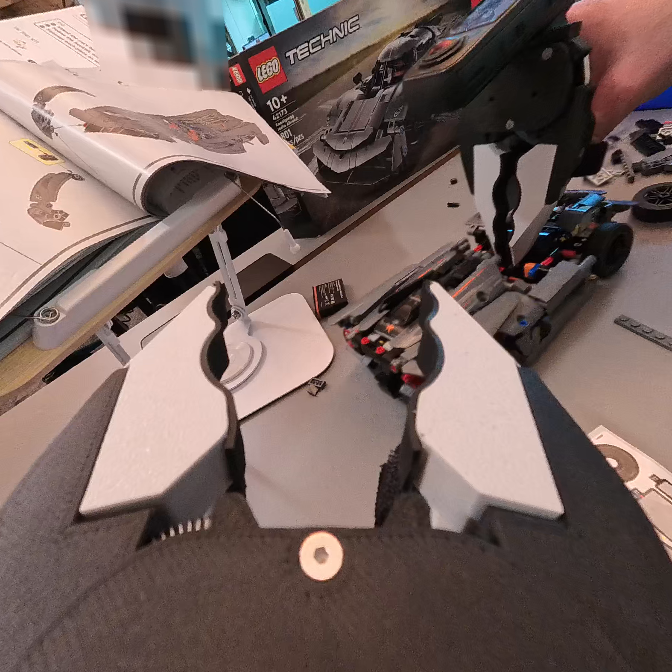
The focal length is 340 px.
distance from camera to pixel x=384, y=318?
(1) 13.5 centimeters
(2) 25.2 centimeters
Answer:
2
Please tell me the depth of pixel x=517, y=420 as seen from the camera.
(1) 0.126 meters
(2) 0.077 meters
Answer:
2
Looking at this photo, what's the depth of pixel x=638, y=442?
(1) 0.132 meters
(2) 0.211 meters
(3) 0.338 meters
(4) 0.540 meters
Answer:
2
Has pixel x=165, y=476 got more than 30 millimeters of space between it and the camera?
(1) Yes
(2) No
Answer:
1
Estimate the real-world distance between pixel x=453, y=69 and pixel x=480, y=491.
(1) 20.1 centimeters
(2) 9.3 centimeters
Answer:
1
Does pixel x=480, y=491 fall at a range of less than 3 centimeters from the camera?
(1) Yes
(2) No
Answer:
2
